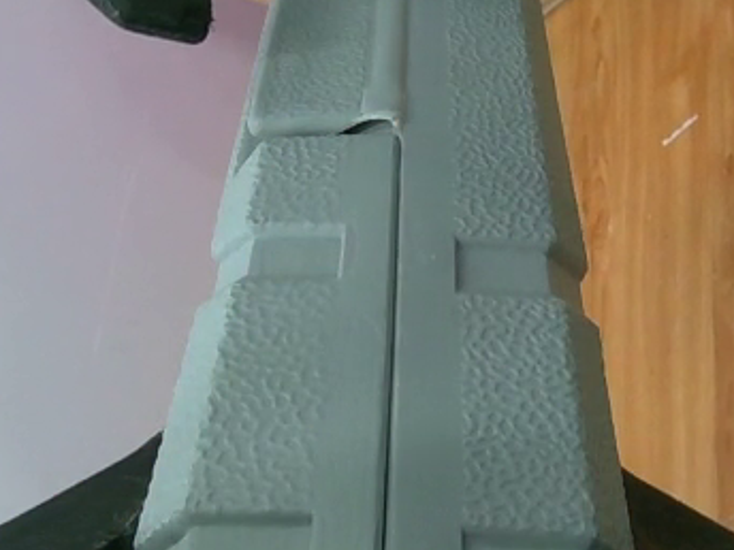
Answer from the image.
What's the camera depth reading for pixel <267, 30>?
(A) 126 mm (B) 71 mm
A
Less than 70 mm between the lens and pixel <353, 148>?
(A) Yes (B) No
B
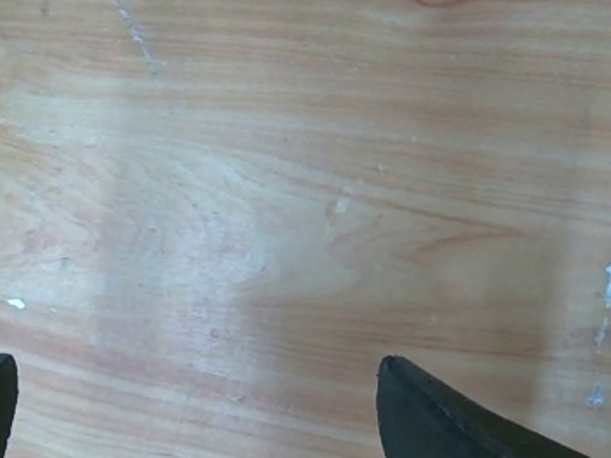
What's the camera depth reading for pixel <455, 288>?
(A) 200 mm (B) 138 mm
A
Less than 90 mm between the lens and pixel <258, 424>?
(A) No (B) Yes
A
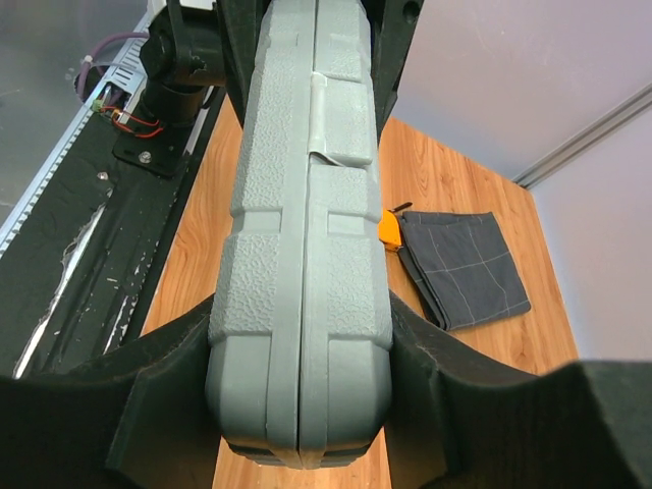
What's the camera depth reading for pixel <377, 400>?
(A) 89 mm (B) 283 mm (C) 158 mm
A
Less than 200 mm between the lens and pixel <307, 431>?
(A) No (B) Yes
B
